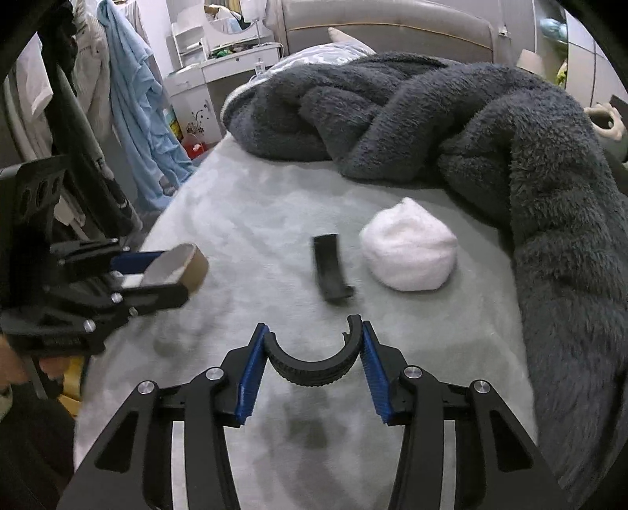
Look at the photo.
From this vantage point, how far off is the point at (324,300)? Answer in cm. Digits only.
16.4
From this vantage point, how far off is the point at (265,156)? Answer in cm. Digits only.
32.0
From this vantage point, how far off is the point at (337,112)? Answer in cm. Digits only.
23.1
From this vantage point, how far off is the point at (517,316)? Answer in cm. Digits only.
13.6
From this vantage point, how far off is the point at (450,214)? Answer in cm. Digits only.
21.5
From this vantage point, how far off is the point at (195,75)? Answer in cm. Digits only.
101.2
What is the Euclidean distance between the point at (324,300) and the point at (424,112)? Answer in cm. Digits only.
18.6
